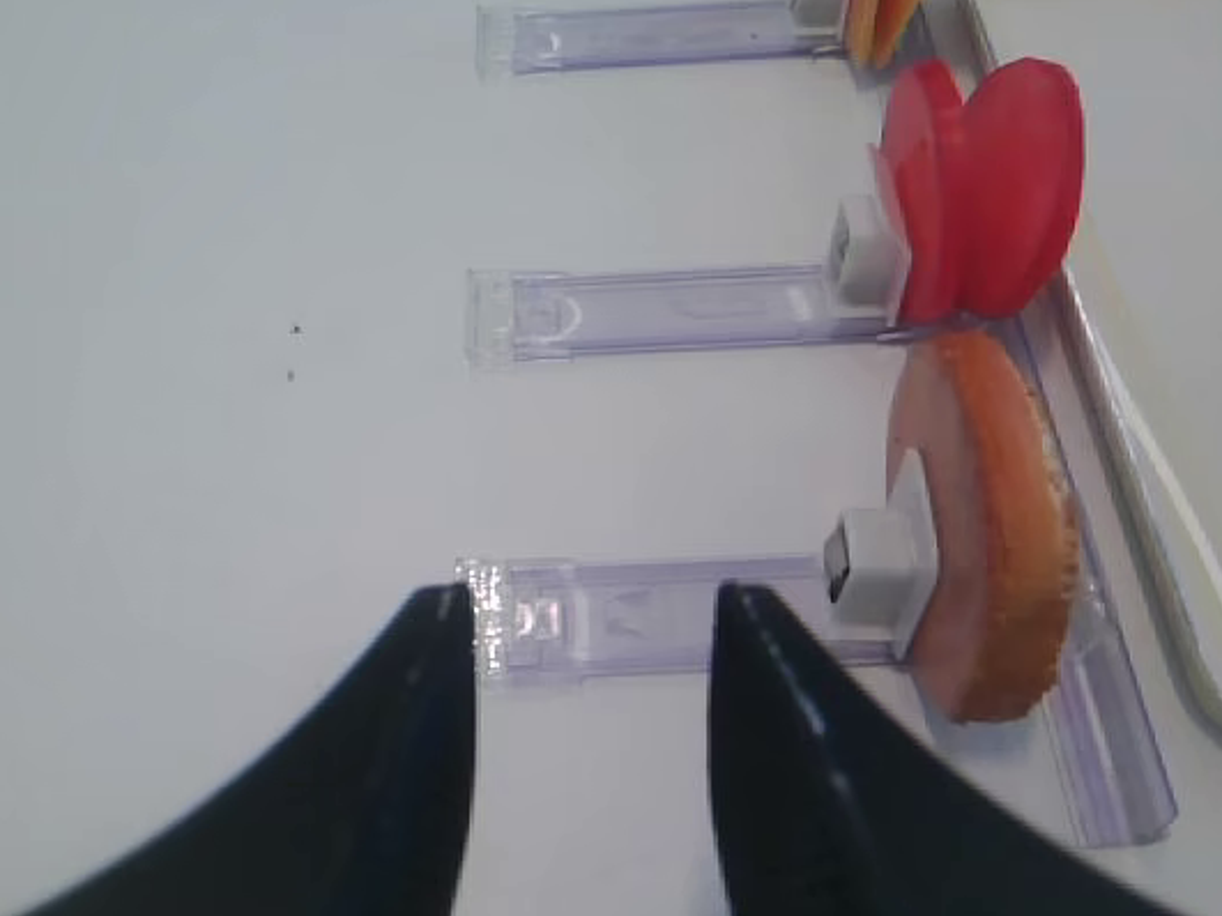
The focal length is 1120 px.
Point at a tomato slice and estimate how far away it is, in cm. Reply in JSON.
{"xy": [1025, 113], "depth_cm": 33.1}
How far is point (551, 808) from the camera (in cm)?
29.8
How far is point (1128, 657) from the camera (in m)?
0.31
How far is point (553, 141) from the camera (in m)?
0.45
